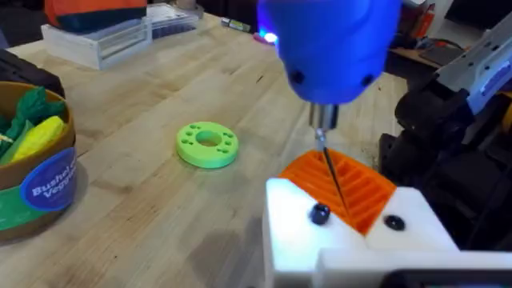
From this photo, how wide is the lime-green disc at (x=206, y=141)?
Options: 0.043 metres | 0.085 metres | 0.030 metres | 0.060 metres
0.085 metres
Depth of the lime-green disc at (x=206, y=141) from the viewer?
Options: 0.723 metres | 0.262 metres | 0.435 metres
0.435 metres
